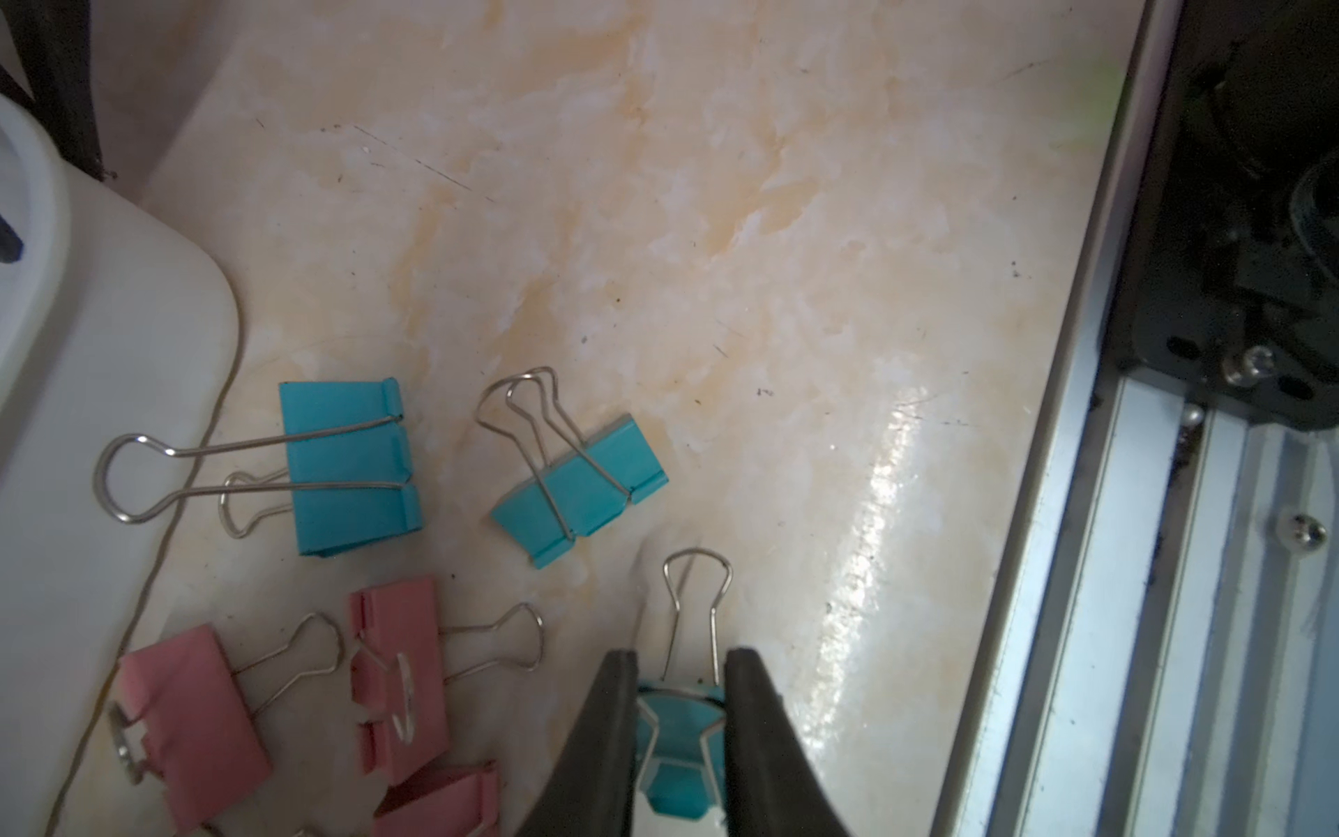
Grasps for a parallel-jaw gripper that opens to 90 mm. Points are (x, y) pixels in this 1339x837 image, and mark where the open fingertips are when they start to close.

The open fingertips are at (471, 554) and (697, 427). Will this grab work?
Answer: Yes

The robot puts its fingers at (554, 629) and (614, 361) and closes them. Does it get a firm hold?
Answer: No

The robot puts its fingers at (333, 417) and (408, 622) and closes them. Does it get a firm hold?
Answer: No

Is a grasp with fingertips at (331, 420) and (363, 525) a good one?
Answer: No

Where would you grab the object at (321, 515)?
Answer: [[344, 372], [378, 565]]

